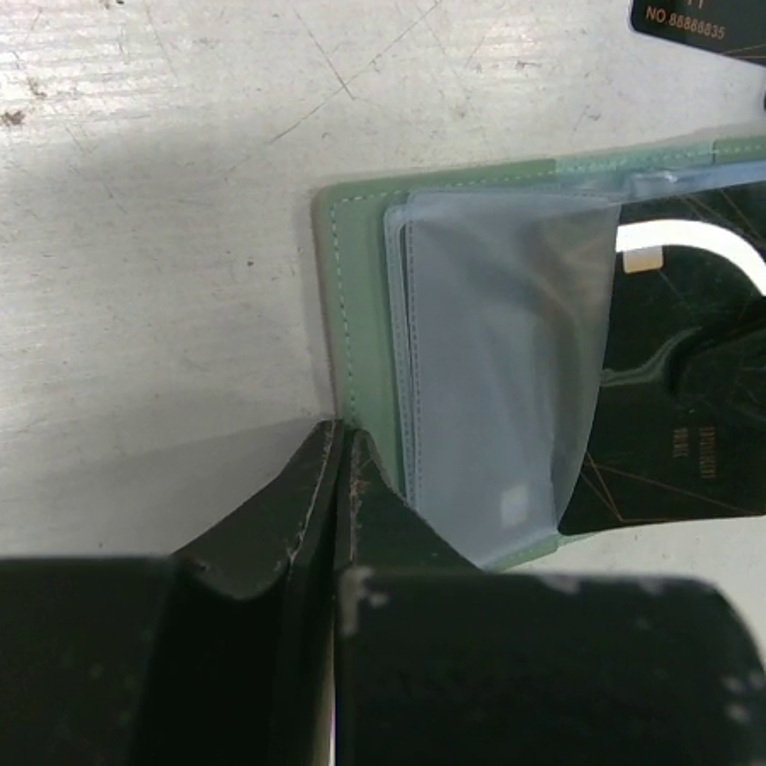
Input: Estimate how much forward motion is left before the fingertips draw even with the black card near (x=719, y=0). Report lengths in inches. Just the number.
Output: 3.5
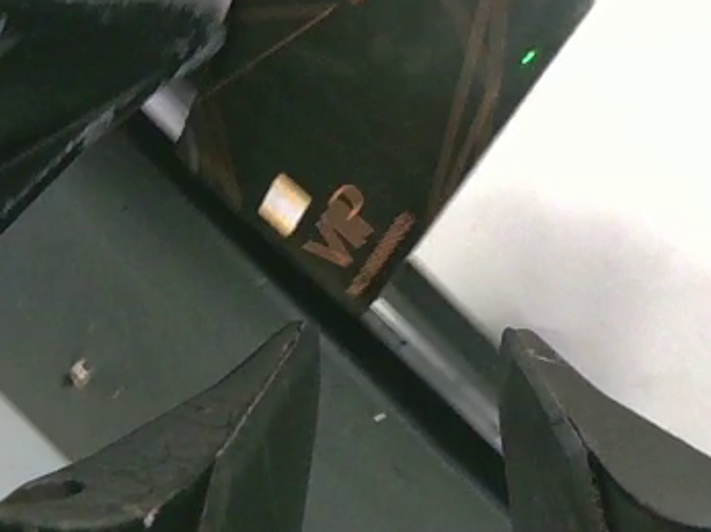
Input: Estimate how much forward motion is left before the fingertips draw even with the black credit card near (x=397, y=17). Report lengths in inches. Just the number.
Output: 1.2
